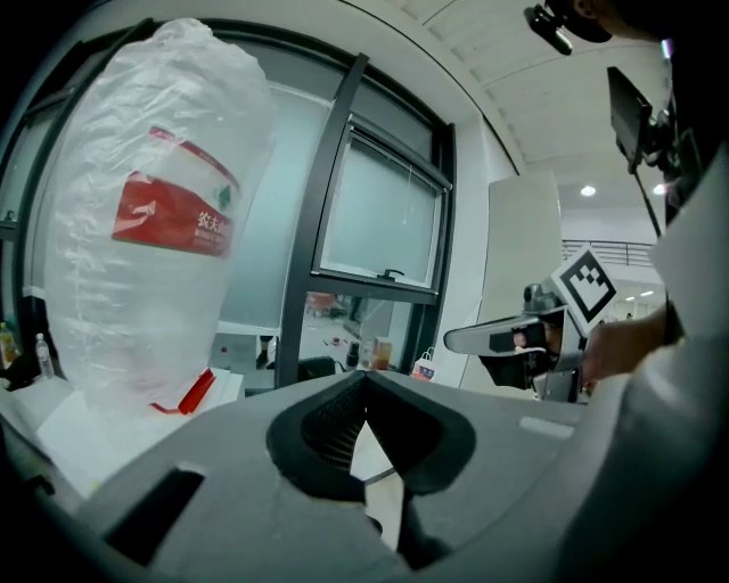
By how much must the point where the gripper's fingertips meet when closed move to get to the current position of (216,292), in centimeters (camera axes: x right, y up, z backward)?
(-20.9, 4.8, -8.2)

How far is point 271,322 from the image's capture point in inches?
26.76

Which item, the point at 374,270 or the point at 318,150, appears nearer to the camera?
the point at 318,150

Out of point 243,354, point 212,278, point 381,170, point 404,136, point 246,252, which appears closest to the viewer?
point 212,278

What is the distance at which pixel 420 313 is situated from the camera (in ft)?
4.029

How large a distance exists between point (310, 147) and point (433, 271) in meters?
1.034

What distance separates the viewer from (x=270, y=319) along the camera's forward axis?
67.6cm

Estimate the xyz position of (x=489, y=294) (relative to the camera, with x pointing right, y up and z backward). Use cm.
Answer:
(71.6, -3.6, -86.5)

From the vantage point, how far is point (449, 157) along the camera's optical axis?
112.9 cm

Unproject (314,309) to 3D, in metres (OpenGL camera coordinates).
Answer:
(-0.275, -0.116, -0.924)

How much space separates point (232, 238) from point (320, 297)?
733 millimetres

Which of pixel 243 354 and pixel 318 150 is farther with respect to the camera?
pixel 243 354

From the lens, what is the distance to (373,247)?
90.2 centimetres

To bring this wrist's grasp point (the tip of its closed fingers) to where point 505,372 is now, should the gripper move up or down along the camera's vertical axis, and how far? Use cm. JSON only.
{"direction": "down", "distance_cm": 4.5}

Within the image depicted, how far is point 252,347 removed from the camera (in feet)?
2.372

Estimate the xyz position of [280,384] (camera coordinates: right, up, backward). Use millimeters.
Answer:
(-354, -407, -629)

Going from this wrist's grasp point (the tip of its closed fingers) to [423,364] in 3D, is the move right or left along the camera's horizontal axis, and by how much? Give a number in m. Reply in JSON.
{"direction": "right", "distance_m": 0.337}

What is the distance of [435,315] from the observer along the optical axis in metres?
1.135

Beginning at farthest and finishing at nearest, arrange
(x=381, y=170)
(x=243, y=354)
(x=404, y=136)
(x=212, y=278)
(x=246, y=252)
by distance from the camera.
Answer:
1. (x=404, y=136)
2. (x=381, y=170)
3. (x=243, y=354)
4. (x=246, y=252)
5. (x=212, y=278)

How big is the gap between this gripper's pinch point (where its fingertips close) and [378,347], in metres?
1.206

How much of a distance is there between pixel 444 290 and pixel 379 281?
53.3cm

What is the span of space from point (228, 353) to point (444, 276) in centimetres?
137.1

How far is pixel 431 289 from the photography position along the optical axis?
1107 mm

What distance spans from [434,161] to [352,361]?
1722 mm

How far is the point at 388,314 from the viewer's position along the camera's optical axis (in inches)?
48.04

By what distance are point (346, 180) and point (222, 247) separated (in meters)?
0.781
